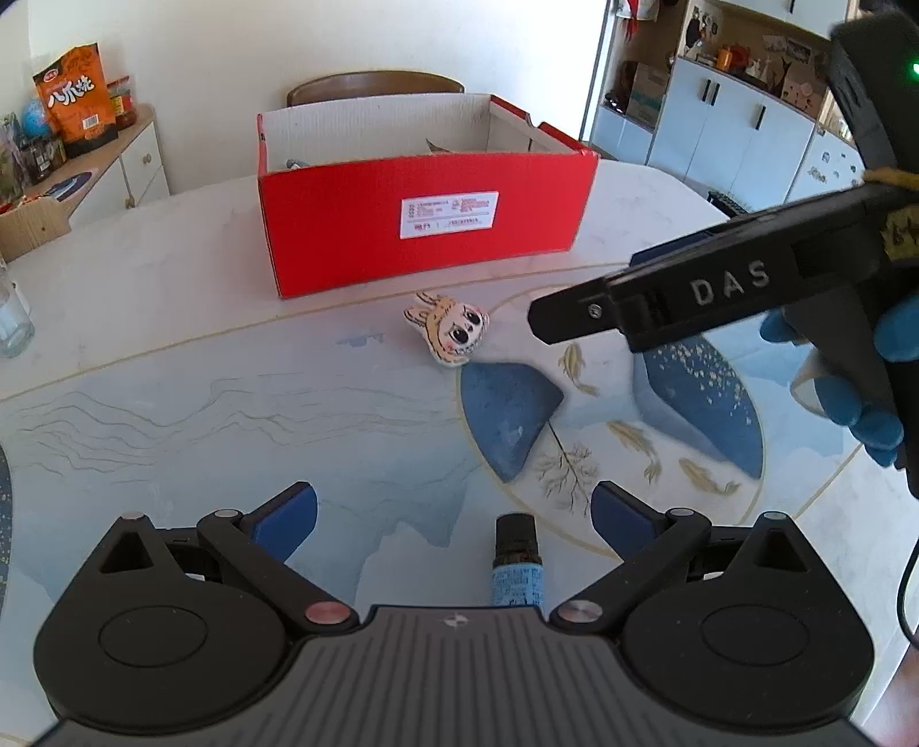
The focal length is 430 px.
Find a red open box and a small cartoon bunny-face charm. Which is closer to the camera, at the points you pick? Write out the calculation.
Red open box: at (425, 230), depth: about 32.0 cm
Small cartoon bunny-face charm: at (448, 332), depth: about 27.6 cm
Compare the depths: 27.6 < 32.0
Answer: small cartoon bunny-face charm
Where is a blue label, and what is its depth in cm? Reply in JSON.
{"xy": [518, 585], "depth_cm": 17.6}
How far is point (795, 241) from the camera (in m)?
0.070
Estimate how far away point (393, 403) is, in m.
0.266
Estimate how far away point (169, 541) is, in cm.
7.6
